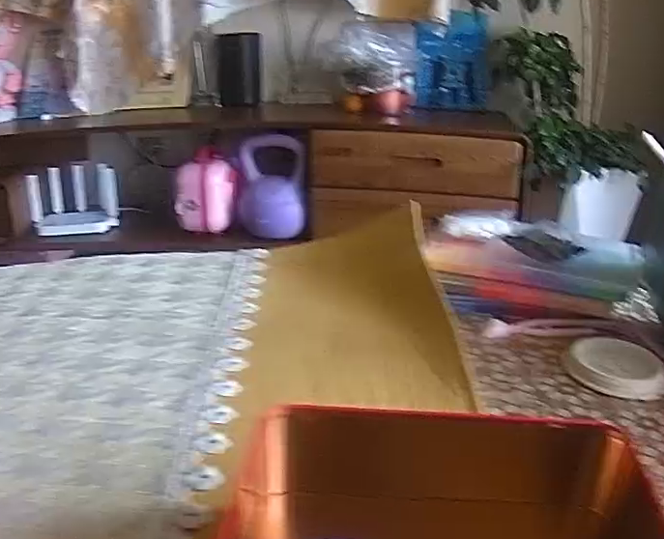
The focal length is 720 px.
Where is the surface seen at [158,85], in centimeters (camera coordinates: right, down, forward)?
(-48.2, -54.2, 198.6)

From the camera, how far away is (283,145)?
181.0 centimetres

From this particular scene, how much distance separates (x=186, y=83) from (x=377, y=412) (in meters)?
1.816

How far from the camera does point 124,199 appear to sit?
6.970 ft

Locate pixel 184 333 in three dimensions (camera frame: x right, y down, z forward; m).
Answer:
(-0.119, 0.050, 0.573)

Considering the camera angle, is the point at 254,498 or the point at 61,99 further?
the point at 61,99

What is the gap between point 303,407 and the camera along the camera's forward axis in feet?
1.128

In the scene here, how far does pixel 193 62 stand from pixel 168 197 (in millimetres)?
416

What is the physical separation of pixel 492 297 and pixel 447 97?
1460mm

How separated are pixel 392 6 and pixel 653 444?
1.603 m

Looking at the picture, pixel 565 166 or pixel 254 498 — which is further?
pixel 565 166

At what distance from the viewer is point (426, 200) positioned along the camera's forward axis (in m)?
1.746

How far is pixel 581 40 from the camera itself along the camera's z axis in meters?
1.726

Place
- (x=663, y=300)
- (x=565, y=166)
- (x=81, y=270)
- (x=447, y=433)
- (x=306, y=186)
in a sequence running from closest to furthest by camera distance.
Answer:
(x=447, y=433)
(x=663, y=300)
(x=81, y=270)
(x=565, y=166)
(x=306, y=186)

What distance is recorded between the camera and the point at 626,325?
0.582 meters

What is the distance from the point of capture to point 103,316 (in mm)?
606

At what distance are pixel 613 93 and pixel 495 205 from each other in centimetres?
46.2

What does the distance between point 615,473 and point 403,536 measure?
0.366 ft

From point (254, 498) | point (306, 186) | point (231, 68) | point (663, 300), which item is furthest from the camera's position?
point (231, 68)

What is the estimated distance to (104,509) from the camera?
360 millimetres

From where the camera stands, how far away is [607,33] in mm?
1701

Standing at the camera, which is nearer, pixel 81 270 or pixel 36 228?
pixel 81 270

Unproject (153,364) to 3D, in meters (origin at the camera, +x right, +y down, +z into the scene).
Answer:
(-0.132, 0.068, 0.519)
